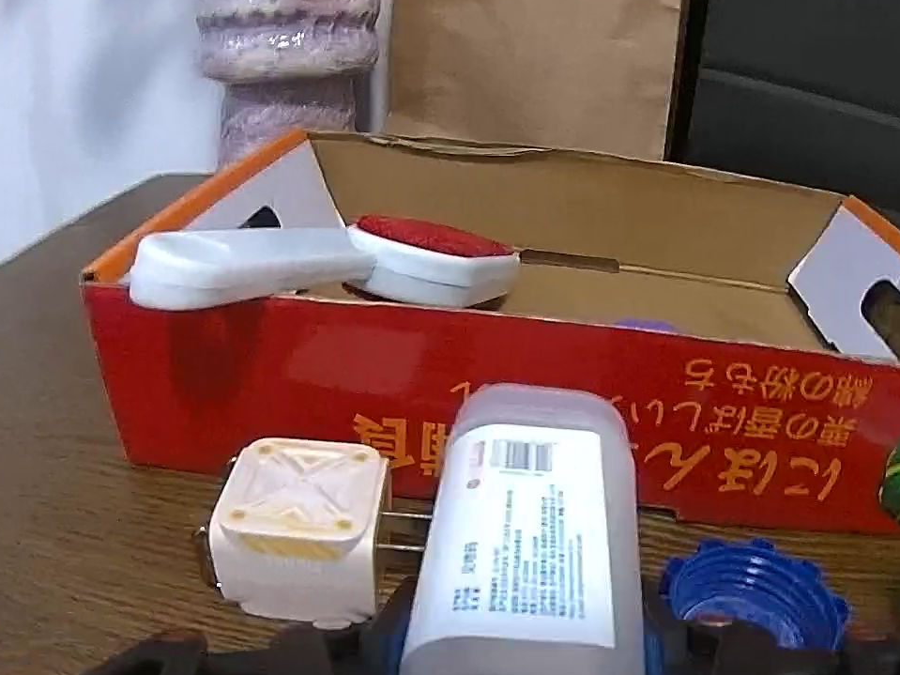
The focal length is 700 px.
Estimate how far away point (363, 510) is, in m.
0.17
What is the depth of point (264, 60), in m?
0.39
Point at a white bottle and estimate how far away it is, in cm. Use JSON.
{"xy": [521, 672], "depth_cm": 9.9}
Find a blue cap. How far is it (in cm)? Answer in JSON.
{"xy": [755, 583], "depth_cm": 18.1}
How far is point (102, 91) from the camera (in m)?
0.52
